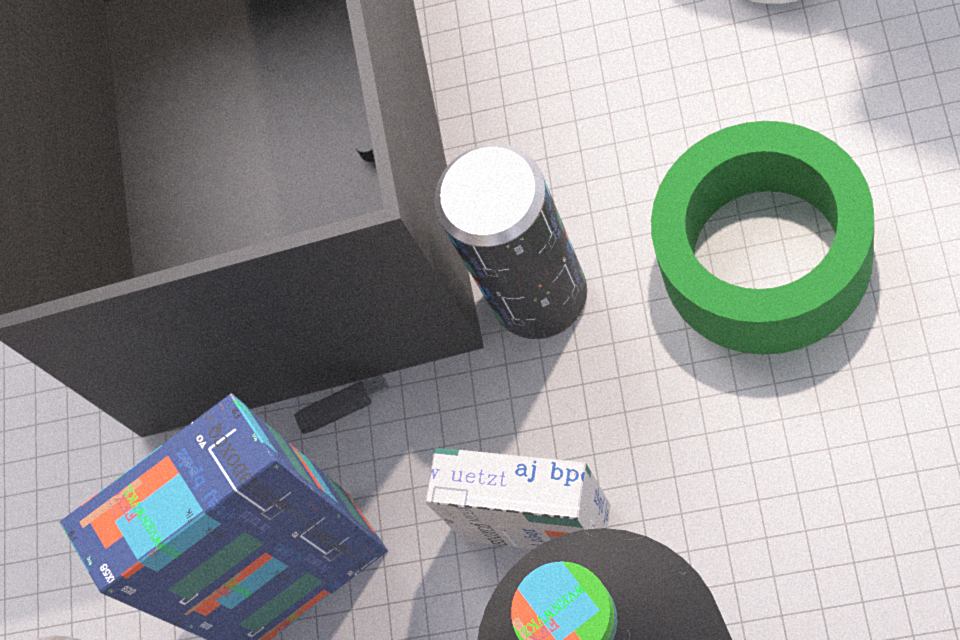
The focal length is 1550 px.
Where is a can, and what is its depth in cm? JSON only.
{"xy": [512, 239], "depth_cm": 71.5}
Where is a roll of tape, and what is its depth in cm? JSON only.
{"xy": [747, 172], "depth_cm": 81.4}
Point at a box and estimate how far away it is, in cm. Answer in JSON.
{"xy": [223, 530], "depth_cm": 67.4}
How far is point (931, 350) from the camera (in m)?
0.785
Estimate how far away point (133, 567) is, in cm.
65.0
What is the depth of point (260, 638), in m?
0.797
